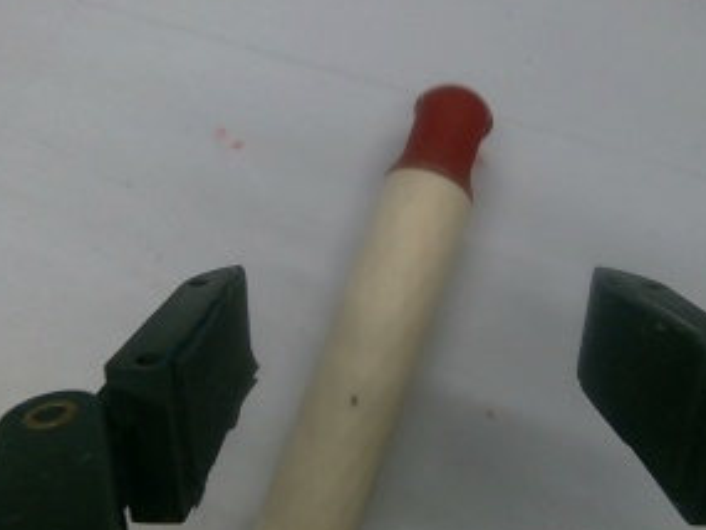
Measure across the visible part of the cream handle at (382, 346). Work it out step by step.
Real size ≈ 2.3 cm
Edges: (329, 327), (417, 360)
Size in pixels = √((417 - 329)² + (360 - 327)²) = 94 px
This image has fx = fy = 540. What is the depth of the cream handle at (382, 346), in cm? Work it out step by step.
Distance = focal length × real size / size in pixels = 540 × 2.3 / 94 = 13.2 cm
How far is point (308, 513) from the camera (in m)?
0.120
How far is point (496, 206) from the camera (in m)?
0.156
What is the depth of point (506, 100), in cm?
16.8
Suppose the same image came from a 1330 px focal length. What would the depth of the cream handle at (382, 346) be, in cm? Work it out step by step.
Distance = focal length × real size / size in pixels = 1330 × 2.3 / 94 = 32.5 cm
